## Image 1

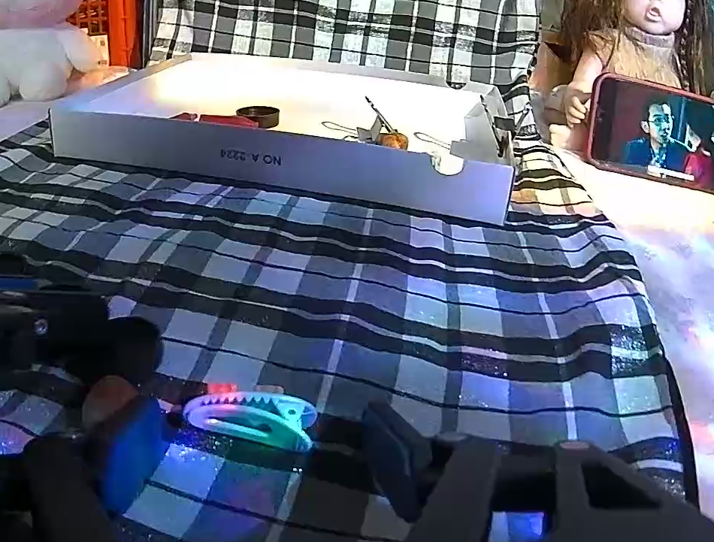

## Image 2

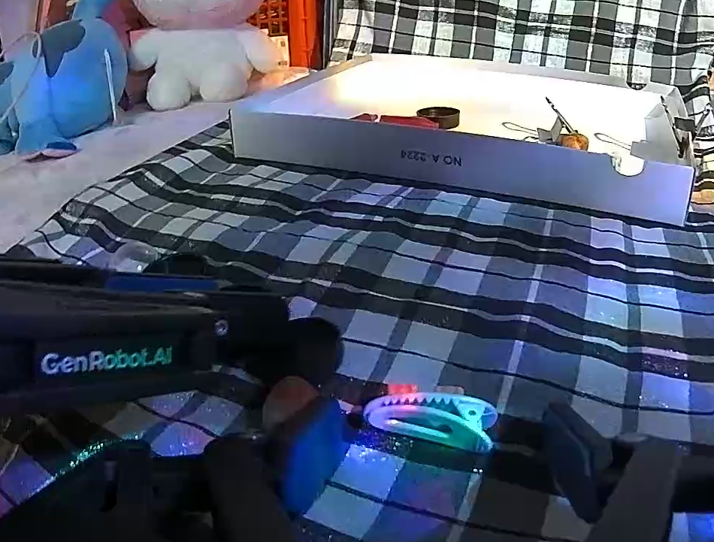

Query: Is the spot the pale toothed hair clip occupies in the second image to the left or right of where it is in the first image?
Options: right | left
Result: right
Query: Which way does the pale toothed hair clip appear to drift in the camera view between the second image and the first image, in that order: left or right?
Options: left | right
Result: left
